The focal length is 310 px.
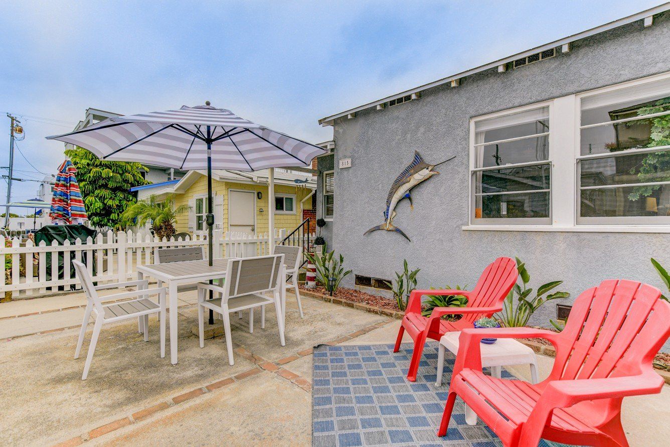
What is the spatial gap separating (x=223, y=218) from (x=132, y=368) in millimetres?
8382

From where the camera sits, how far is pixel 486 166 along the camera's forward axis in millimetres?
4352

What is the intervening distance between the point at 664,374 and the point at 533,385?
181 cm

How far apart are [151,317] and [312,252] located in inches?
147

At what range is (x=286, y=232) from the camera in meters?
11.1

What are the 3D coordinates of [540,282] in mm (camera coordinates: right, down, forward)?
(2565, 733, 3840)

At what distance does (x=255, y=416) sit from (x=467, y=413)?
149 cm

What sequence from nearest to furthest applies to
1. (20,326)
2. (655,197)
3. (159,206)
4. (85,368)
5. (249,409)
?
(249,409), (85,368), (655,197), (20,326), (159,206)

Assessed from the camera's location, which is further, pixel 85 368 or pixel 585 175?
pixel 585 175

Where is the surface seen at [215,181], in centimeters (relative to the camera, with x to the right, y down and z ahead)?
(-435, -151, 1118)

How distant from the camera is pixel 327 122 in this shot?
6.30 metres

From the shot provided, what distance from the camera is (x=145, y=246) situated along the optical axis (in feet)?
20.2

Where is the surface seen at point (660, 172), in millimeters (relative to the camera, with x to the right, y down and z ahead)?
(3408, -530, 3217)

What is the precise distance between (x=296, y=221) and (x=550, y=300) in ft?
32.1

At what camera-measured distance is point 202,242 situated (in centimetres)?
696

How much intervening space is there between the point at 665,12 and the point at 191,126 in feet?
17.4

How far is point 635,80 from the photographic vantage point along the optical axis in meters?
3.28

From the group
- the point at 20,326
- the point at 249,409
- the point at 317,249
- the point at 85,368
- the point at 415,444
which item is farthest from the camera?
the point at 317,249

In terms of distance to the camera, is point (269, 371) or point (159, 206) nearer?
point (269, 371)

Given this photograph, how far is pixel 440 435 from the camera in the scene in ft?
6.50

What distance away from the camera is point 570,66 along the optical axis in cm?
363

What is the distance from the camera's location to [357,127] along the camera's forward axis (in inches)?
231

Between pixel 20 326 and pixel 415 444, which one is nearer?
pixel 415 444
